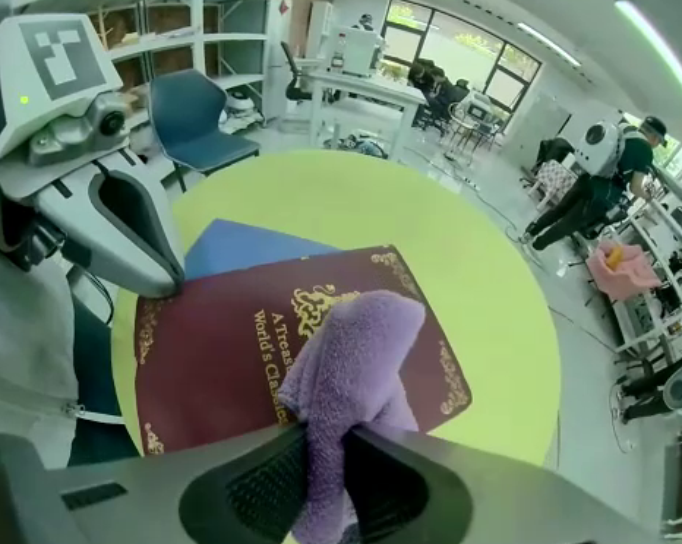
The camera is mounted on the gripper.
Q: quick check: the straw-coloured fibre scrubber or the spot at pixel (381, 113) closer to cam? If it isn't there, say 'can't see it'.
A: can't see it
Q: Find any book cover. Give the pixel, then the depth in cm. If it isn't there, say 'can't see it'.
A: (224, 360), 12.1cm
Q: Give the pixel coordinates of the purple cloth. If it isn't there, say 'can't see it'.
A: (354, 351)
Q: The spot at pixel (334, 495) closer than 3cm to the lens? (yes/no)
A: No.
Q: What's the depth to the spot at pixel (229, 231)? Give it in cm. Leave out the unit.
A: 24.8
